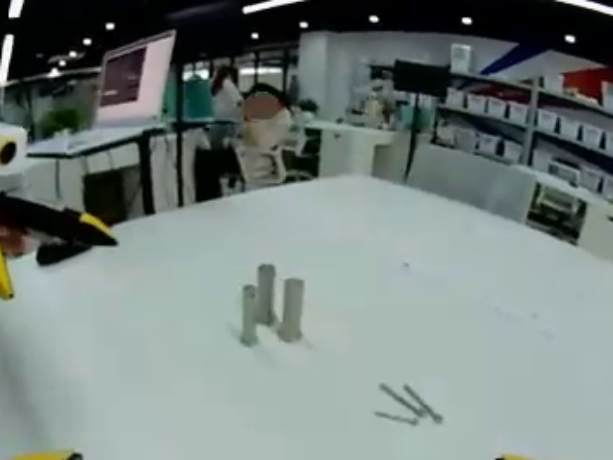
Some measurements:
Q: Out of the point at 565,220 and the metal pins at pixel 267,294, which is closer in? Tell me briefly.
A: The metal pins at pixel 267,294.
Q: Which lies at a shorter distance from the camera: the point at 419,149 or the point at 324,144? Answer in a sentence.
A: The point at 419,149 is in front.
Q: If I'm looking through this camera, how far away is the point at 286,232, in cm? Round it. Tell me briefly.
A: Around 66 centimeters.
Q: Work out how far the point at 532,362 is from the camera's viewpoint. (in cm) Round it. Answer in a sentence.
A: Its depth is about 35 centimeters.
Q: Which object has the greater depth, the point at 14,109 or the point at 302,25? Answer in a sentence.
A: The point at 302,25 is further.
